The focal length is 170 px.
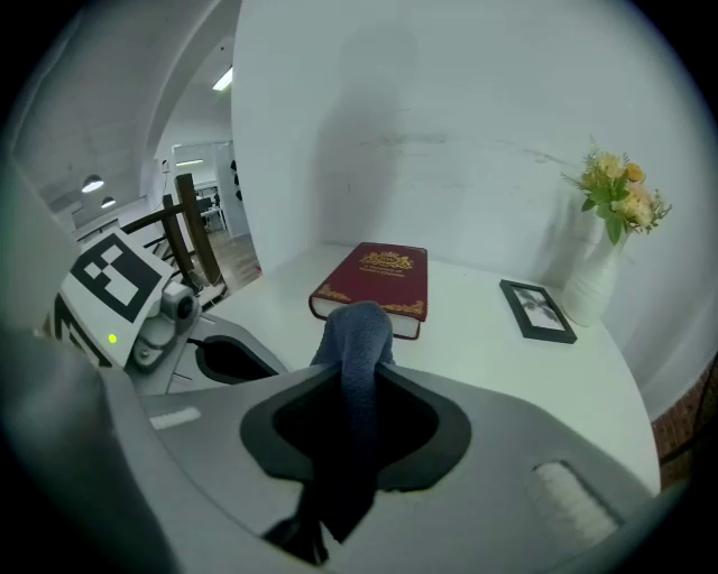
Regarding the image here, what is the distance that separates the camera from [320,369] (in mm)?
92

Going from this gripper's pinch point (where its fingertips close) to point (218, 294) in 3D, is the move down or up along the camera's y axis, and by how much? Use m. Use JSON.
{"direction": "down", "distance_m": 0.071}

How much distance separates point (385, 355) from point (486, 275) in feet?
1.202

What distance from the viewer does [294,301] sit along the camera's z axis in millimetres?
295

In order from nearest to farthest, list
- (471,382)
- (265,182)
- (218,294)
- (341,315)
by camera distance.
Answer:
(341,315), (471,382), (265,182), (218,294)

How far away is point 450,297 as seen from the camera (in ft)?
0.925

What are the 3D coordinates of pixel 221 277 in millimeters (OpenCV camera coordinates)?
(-1655, -69, 1711)

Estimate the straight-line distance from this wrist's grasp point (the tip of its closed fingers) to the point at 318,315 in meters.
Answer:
0.158

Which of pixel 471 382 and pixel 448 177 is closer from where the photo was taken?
pixel 471 382

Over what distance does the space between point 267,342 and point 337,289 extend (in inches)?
4.94

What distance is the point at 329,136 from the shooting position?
1.191ft

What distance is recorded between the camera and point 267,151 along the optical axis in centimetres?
45.9

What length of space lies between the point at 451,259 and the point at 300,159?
0.518 metres

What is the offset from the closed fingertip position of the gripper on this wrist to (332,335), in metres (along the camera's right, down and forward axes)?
(-0.013, -0.014, 0.015)

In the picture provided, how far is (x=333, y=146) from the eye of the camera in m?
0.374

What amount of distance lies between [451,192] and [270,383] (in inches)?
16.95

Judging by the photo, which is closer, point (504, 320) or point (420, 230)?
point (504, 320)

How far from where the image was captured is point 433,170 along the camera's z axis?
0.314 m

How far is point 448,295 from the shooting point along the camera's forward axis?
287mm

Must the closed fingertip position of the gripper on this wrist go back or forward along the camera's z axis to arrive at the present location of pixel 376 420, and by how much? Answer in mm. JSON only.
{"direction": "back", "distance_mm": 20}

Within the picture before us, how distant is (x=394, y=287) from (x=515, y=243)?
32.8 centimetres

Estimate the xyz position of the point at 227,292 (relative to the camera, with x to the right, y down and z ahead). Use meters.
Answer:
(-1.596, 0.107, 1.747)

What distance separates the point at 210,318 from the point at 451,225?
1.484ft

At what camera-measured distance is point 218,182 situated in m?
2.990

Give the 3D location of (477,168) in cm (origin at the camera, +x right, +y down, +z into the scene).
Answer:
(24.7, -24.0, 27.1)

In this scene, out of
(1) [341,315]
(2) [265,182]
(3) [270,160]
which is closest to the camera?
(1) [341,315]
